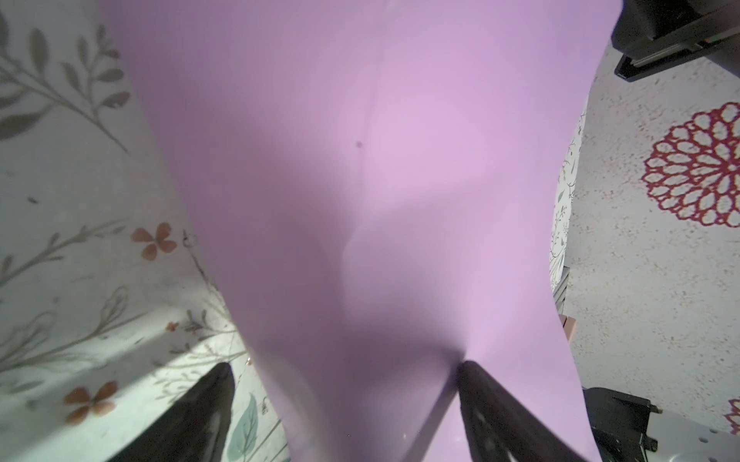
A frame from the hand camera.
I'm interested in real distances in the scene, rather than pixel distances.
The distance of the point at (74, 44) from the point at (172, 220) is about 2 inches.
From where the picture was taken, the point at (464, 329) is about 4 inches away.
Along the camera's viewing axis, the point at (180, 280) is 4 inches out.
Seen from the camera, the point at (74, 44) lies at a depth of 3 inches.
